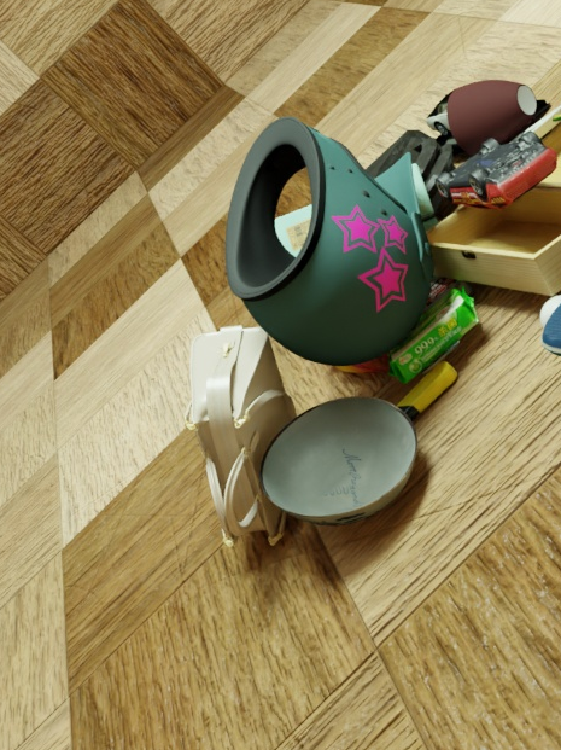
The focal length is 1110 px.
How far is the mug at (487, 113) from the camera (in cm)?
132.8
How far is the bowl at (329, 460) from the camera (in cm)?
104.0
